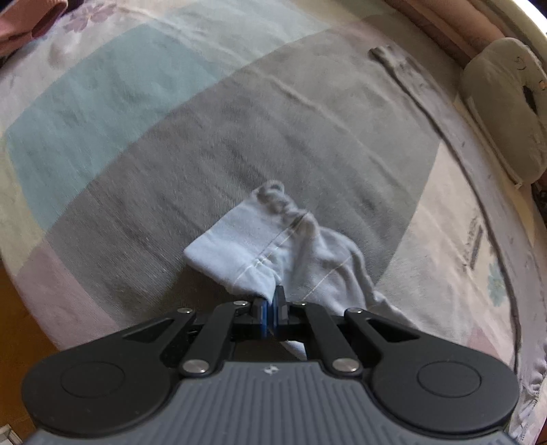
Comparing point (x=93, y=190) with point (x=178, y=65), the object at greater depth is point (x=178, y=65).
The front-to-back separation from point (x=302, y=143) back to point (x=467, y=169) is 75mm.
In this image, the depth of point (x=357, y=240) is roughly 208mm.
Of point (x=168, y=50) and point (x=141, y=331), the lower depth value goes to point (x=141, y=331).
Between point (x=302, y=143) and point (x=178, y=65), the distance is 153mm.
